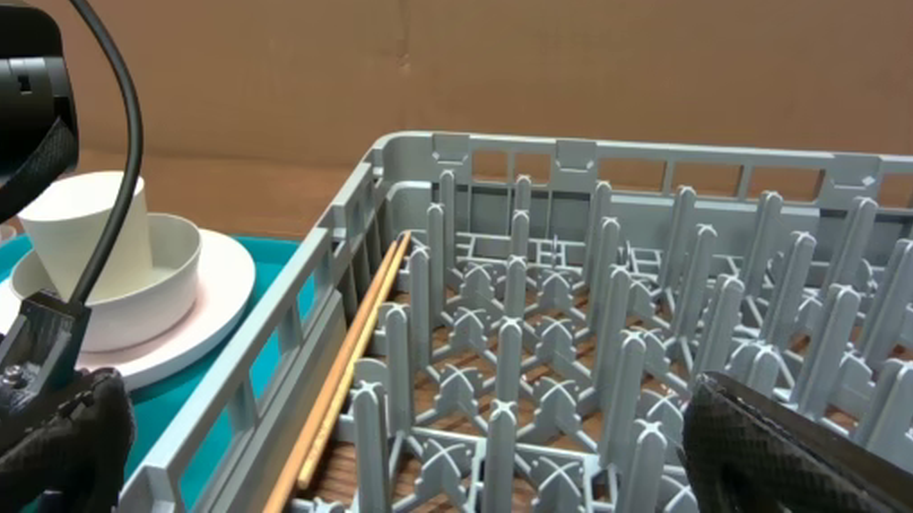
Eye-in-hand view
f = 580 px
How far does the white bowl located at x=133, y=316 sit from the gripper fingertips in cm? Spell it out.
Thirty-two centimetres

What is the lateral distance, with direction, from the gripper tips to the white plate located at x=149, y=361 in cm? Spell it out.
Left by sixteen centimetres

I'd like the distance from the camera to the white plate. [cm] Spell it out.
Thirty-five centimetres

